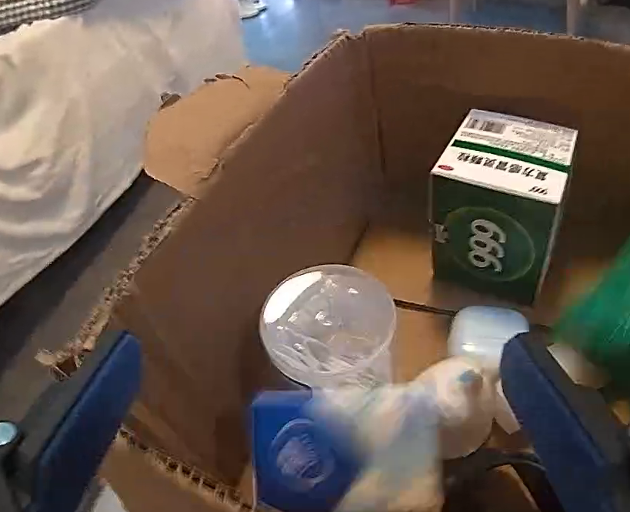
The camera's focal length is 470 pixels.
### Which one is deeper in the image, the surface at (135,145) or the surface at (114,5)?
The surface at (135,145)

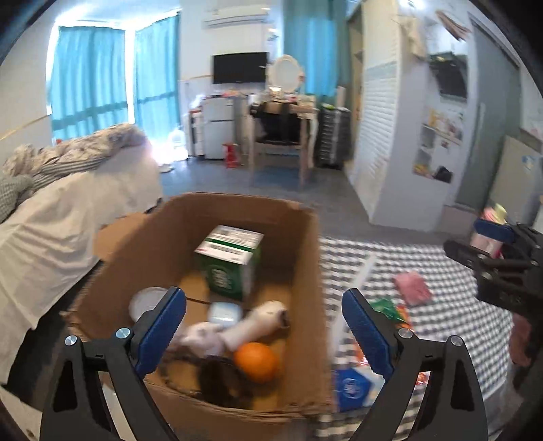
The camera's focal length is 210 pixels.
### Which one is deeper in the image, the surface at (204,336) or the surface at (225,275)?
The surface at (225,275)

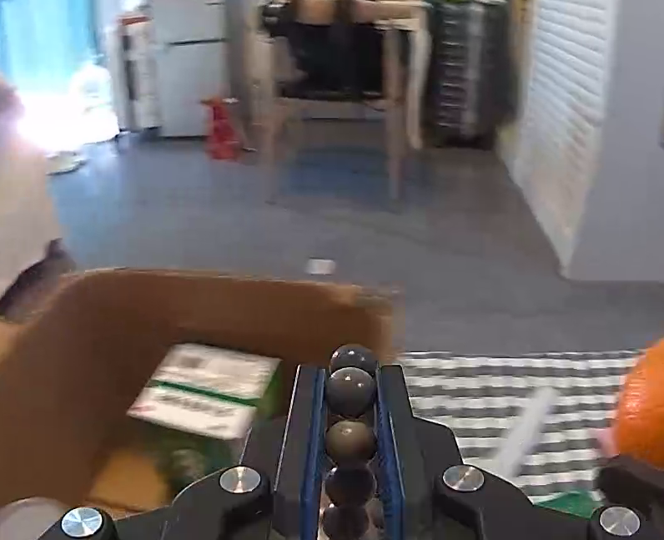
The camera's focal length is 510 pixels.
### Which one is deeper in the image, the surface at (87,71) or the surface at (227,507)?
The surface at (87,71)

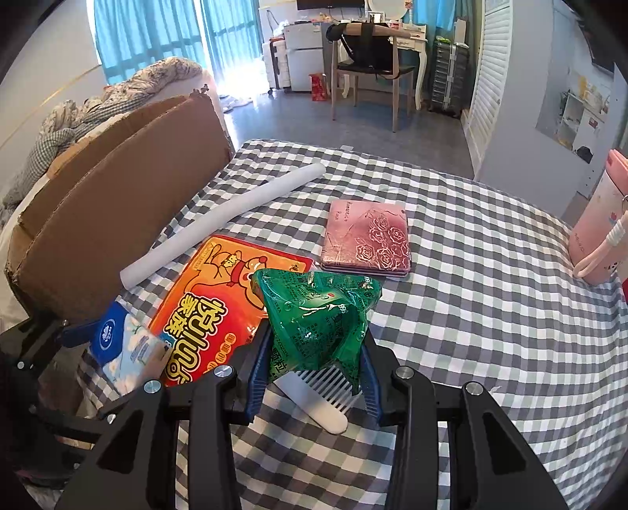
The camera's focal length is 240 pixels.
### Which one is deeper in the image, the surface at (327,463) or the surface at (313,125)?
The surface at (313,125)

